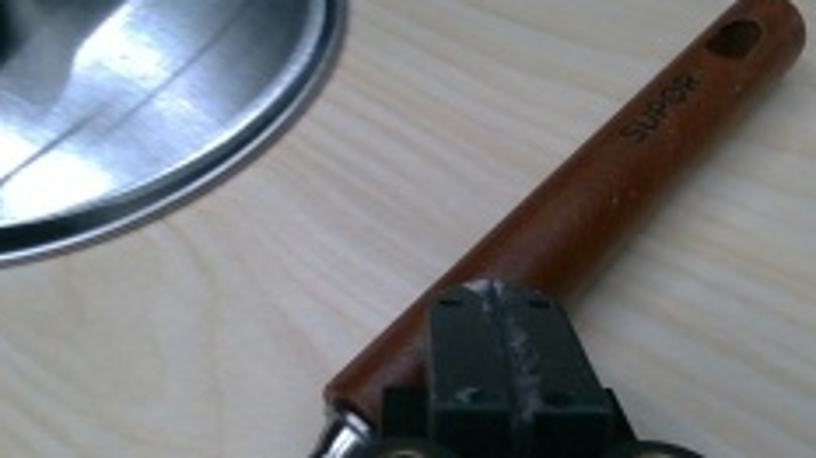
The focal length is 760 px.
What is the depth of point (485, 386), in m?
0.077
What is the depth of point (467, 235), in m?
0.145
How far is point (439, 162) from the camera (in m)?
0.157
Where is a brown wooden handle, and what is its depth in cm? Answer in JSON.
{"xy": [551, 246], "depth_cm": 11.2}
